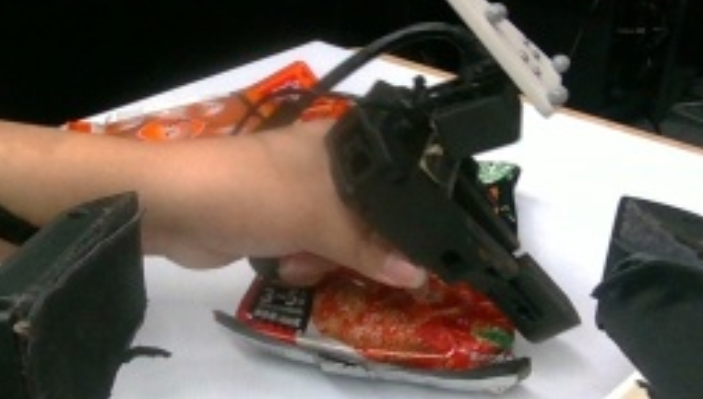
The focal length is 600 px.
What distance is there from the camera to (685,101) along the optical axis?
1999 mm

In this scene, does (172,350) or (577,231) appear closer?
(172,350)

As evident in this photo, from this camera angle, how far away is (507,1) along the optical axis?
4.976ft

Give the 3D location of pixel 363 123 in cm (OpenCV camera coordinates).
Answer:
(0.4, -3.0, 23.5)

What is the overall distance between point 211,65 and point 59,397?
4.789ft

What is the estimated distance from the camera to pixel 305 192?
0.26 m

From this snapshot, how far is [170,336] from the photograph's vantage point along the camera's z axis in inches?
13.49

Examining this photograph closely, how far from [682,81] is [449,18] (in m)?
0.87

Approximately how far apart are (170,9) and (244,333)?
119.6 cm

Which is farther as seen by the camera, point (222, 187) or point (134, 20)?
point (134, 20)

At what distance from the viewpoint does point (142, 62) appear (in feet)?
4.35

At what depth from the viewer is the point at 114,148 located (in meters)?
0.25

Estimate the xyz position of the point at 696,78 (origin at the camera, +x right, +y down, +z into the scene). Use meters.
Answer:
(1.171, -0.411, 2.128)

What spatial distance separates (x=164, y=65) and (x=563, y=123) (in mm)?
1058

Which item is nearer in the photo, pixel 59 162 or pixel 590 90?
pixel 59 162

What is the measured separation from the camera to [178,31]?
4.460ft

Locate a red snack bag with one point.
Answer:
[391, 328]

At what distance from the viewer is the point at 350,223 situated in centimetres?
25.7
